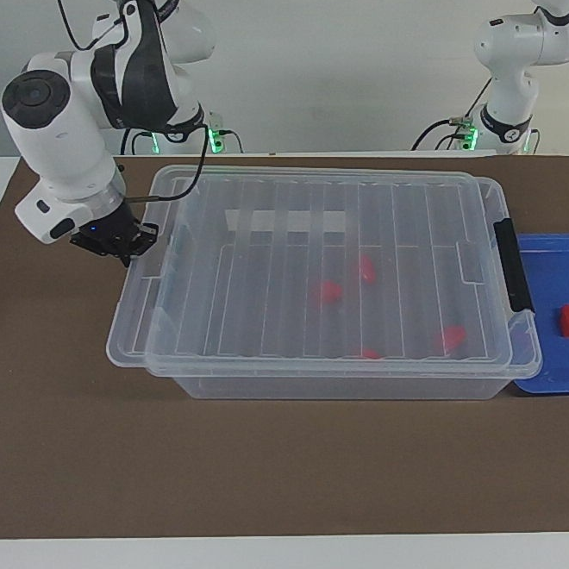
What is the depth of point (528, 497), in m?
0.820
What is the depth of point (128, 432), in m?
0.866
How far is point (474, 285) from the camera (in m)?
0.841
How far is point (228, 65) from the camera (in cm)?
175.1
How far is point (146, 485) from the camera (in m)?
0.820
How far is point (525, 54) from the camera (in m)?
1.127
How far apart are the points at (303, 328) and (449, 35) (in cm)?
127.8
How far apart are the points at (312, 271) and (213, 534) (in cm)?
41.7
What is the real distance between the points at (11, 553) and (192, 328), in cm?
41.3
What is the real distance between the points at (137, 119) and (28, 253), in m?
0.592
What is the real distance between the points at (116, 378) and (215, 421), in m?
0.196
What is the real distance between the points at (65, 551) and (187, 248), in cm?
47.4
